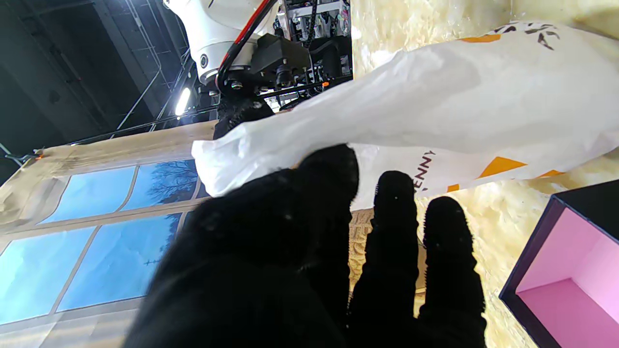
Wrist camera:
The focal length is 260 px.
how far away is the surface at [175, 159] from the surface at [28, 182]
54.2 centimeters
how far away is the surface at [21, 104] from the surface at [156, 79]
176.4 centimeters
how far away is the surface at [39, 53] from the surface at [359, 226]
414.5 centimeters
